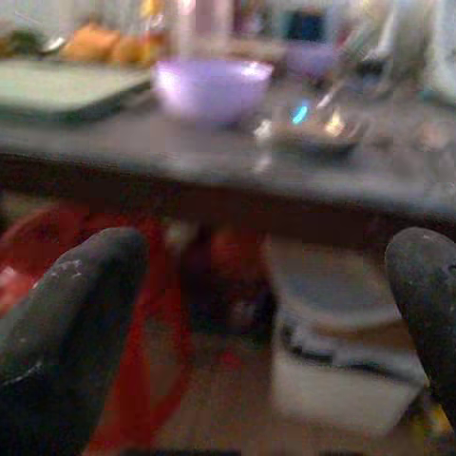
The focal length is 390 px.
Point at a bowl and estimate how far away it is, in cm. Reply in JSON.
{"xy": [208, 92], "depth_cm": 41.2}
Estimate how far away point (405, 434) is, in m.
0.936
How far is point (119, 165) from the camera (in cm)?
35.6
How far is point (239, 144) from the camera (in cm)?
41.4
